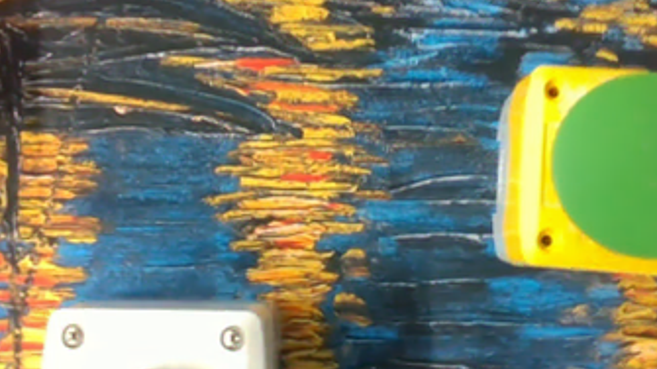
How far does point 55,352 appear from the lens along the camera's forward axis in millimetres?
296

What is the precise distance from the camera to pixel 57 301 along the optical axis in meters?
0.37

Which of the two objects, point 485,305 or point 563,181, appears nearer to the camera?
point 563,181

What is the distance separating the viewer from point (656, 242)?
282 millimetres

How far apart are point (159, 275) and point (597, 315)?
180mm

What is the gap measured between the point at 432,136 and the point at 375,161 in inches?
1.03

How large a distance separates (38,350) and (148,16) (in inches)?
5.73

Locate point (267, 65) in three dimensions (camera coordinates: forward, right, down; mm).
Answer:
(373, -26, -50)

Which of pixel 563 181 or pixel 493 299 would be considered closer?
pixel 563 181

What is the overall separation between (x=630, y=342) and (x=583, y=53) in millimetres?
120

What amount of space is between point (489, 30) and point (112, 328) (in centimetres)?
19.5

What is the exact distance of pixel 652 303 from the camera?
14.20 inches

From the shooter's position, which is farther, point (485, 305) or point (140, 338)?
point (485, 305)

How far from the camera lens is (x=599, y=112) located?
0.28 meters

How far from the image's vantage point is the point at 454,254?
0.36m

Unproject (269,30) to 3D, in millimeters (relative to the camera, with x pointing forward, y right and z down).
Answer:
(374, -25, -65)

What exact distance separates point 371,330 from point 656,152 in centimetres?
13.8

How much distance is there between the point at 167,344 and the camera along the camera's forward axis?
11.58 inches

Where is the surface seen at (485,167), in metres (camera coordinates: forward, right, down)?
(0.367, 0.065, -0.007)

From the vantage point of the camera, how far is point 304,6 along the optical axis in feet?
1.23

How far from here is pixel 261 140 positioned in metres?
0.37
